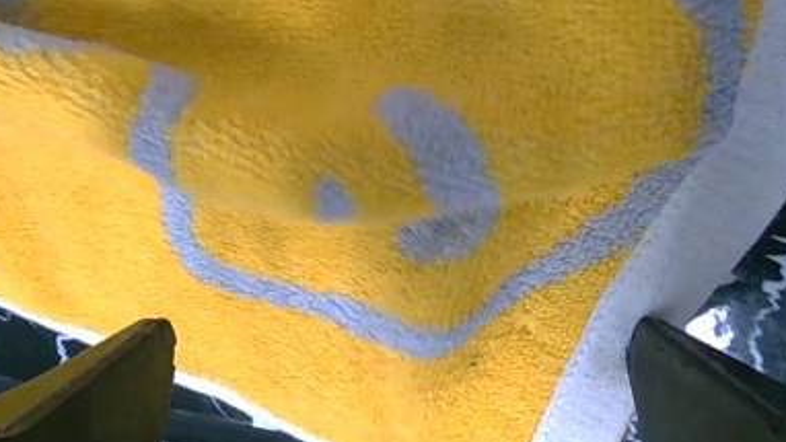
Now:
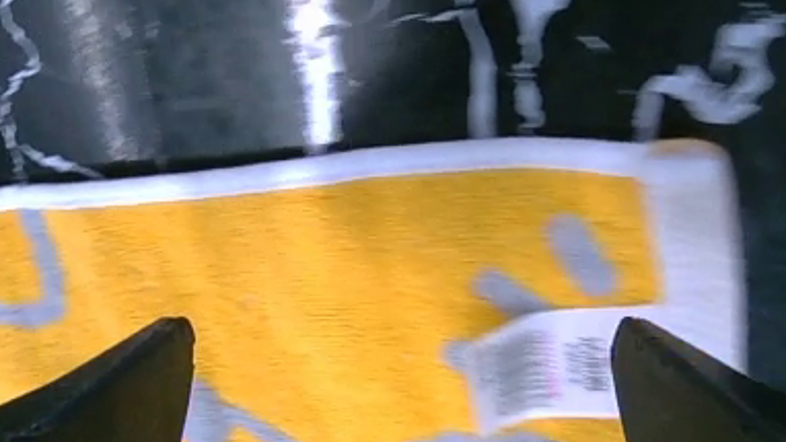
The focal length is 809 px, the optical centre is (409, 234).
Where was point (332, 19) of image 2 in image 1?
out of view
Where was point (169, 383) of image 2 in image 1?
on the gripper
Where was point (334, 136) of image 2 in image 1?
out of view
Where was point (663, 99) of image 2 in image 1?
out of view
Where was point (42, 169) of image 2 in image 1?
out of view
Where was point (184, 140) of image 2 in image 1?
out of view
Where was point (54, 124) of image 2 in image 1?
out of view
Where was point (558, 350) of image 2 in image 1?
out of view
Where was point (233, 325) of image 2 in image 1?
out of view
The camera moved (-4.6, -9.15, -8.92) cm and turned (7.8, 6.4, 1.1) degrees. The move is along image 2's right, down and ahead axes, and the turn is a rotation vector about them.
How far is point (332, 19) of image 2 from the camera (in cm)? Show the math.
In image 1: out of view, so can't triangulate
Depth ≈ 16.7 cm
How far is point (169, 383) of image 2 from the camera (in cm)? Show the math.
In image 1: it moves with the camera, so can't triangulate
Depth ≈ 13.6 cm
